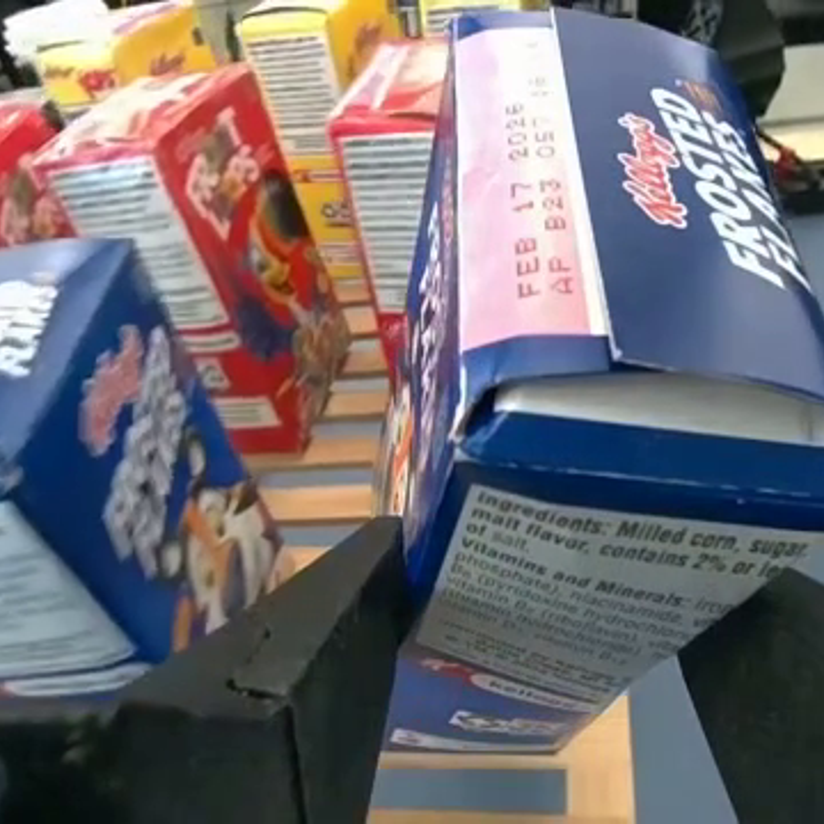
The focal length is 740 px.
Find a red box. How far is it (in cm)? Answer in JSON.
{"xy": [165, 172], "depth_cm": 20.9}
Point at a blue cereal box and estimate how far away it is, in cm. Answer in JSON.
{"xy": [17, 504], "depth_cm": 10.7}
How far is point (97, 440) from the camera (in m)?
0.128
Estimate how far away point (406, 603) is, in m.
0.093
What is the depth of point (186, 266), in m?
0.225
